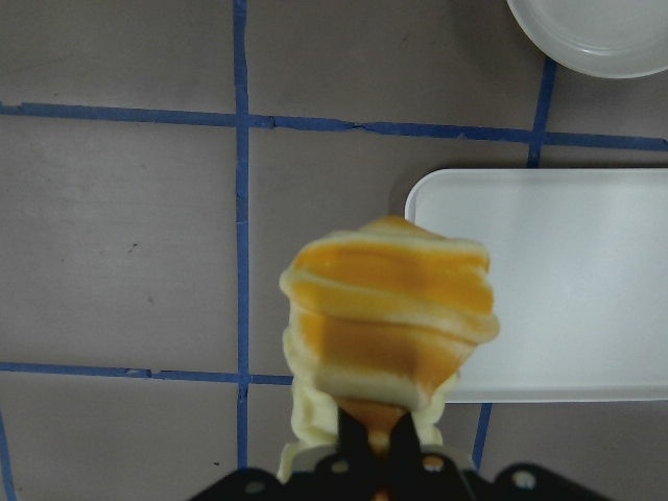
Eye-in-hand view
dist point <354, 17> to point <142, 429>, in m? About 0.431 m.
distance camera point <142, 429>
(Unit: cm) About 48.4 cm.
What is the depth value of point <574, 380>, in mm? About 466 mm.
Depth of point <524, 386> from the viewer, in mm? About 468 mm.
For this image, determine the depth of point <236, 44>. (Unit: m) About 0.368 m.
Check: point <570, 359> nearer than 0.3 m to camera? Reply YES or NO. NO.
